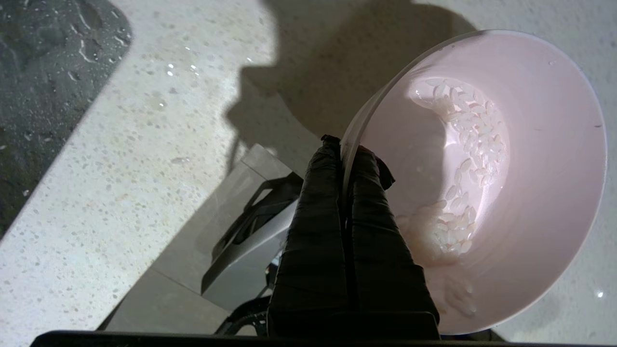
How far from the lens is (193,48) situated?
8.56 inches

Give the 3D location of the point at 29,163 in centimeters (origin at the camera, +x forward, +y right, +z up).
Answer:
(23.8, -21.4, 0.9)

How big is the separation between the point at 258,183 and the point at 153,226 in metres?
0.098

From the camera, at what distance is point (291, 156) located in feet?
0.840

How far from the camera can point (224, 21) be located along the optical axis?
20.9cm

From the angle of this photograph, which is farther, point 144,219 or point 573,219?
point 144,219

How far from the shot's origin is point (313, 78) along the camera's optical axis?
232mm

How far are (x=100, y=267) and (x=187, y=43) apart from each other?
209 millimetres

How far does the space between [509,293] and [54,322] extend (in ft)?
1.245

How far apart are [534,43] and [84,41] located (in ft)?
0.860

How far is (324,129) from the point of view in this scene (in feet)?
0.815

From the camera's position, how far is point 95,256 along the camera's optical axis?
0.272 metres

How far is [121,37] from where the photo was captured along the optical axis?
212 mm

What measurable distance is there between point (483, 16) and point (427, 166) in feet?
0.447

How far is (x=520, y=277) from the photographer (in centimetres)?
17.1

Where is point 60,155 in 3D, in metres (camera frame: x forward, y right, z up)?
(0.237, -0.190, 0.015)

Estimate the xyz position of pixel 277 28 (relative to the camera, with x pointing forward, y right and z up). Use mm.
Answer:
(215, -22, 100)

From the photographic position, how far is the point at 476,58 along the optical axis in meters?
0.155

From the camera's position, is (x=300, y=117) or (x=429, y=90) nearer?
(x=429, y=90)

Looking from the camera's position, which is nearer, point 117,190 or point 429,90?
point 429,90
